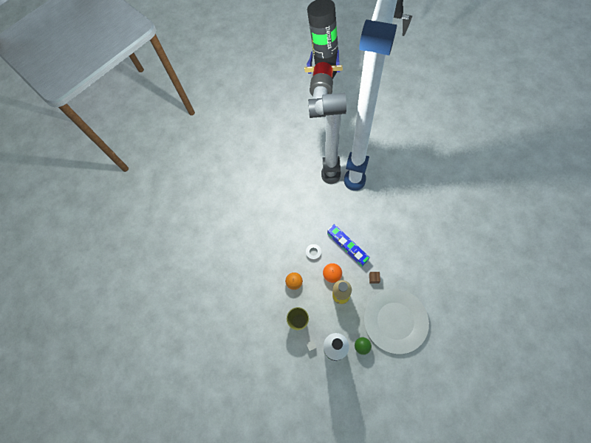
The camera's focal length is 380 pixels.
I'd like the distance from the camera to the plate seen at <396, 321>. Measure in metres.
1.32
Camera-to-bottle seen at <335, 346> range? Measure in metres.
1.02
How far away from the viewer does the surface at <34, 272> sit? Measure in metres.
1.49
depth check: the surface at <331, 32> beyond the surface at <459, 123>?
no
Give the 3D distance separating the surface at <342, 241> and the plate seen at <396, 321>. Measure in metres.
0.34
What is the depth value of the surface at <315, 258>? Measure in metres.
1.41
